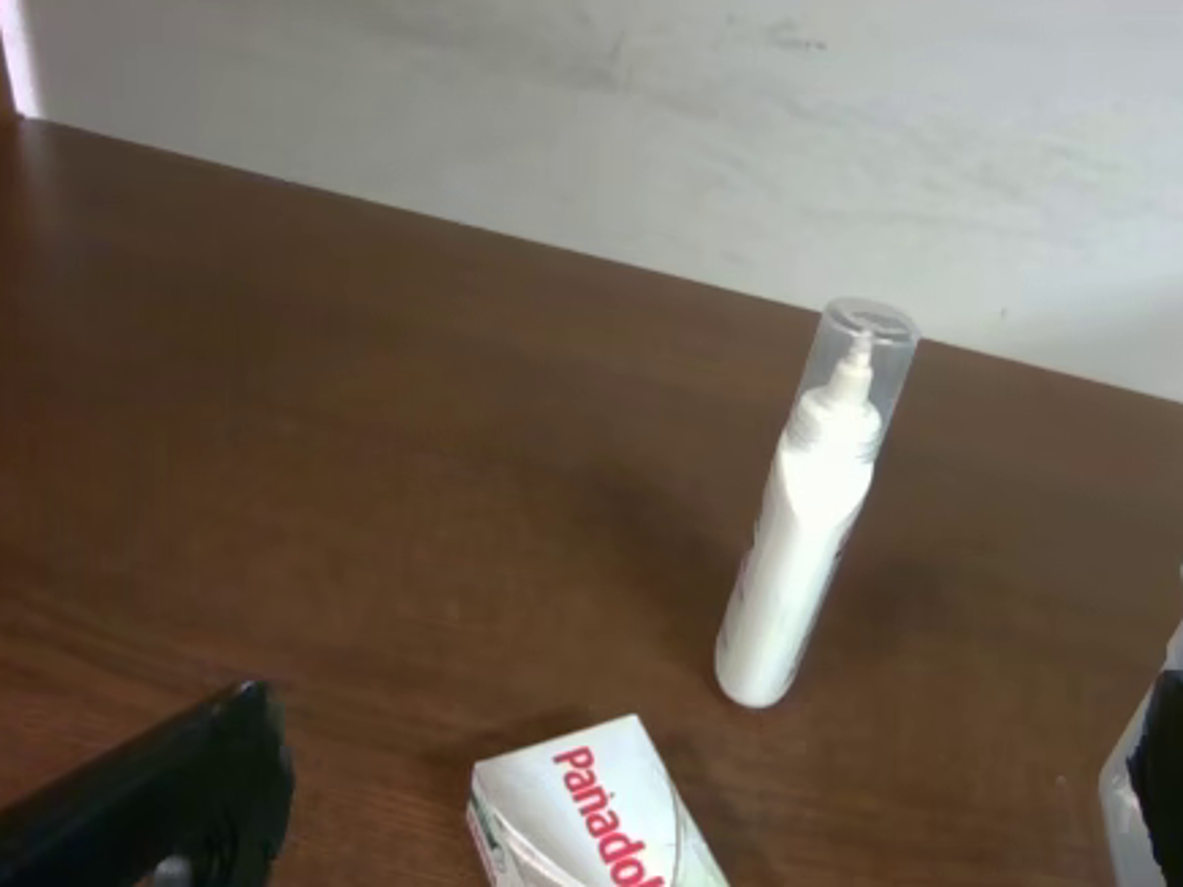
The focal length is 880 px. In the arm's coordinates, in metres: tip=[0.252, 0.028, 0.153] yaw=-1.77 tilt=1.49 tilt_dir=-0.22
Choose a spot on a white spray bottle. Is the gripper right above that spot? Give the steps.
White spray bottle: at (866, 337)
Spot straight below the gripper: below the picture
Error right in the picture: about 0.048 m
Error up in the picture: about 0.167 m
Picture right, in the arm's axes = (cos(yaw), sin(yaw)) = (cos(-1.77), sin(-1.77)) = (-0.198, -0.980)
Picture up, in the arm's axes = (-sin(yaw), cos(yaw)) = (0.980, -0.198)
Move = error right * picture right + error up * picture up = 0.048 * (-0.198, -0.980) + 0.167 * (0.980, -0.198) = (0.154, -0.080) m
Target = tip + move = (0.252, 0.028) + (0.154, -0.080) = (0.406, -0.052) m
Length of the move = sqrt(0.154^2 + (-0.080)^2) = 0.174 m
Lined up (within 0.02 m)? 0.174 >= 0.02, so no
